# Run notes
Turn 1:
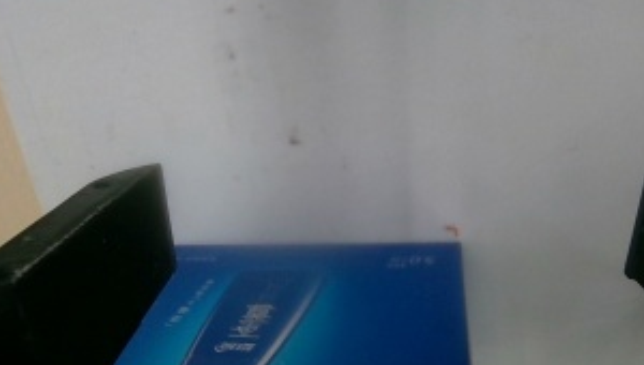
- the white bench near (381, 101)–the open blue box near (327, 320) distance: 6.0 inches
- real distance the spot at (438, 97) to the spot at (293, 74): 4.1 inches
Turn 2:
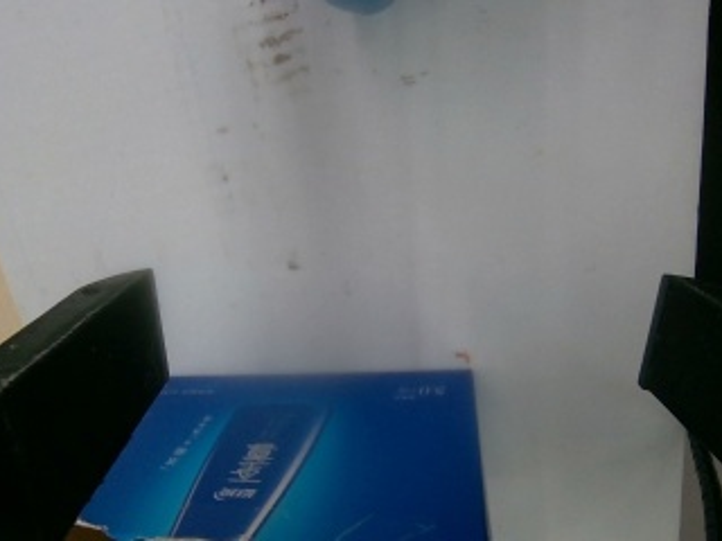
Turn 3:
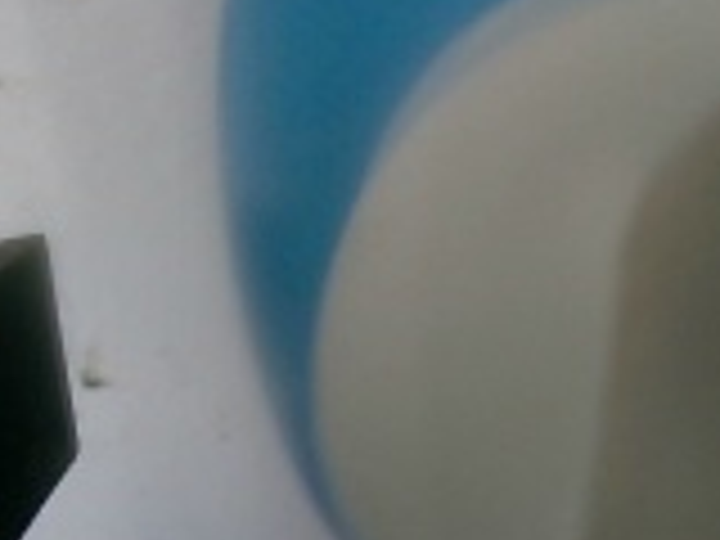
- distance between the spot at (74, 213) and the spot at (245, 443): 3.4 inches
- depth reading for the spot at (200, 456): 12.1 inches
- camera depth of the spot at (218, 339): 11.6 inches
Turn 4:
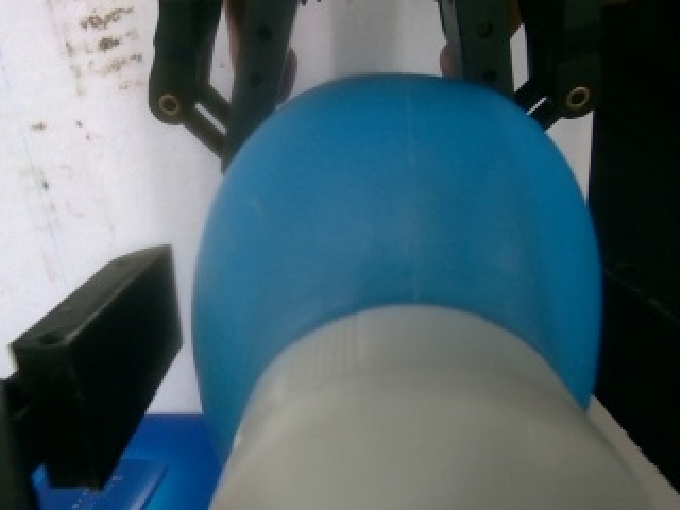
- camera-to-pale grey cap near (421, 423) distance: 1.7 inches
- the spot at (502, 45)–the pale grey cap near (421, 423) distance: 3.4 inches
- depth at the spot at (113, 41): 9.0 inches
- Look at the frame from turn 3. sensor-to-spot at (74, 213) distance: 11.3 inches
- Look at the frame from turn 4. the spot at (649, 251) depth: 13.5 inches
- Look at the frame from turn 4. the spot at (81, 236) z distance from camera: 10.2 inches
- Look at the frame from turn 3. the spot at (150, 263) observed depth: 11.4 inches
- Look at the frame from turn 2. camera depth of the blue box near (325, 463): 10.5 inches
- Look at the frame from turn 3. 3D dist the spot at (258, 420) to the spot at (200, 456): 0.9 inches
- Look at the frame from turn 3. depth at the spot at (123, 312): 11.6 inches
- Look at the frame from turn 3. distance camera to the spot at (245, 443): 12.0 inches
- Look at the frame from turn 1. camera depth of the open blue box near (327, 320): 10.8 inches
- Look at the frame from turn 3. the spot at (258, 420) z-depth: 11.9 inches
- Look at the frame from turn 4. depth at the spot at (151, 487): 9.1 inches
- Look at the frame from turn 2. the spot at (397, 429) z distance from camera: 11.4 inches
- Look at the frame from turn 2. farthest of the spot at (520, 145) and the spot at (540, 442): the spot at (540, 442)
